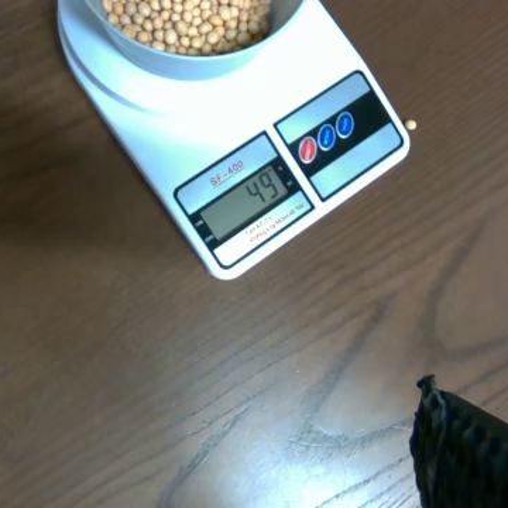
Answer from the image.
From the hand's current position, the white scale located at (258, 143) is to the right.
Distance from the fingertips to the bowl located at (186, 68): 17.2 cm.
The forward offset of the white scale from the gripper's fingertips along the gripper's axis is 20.1 cm.
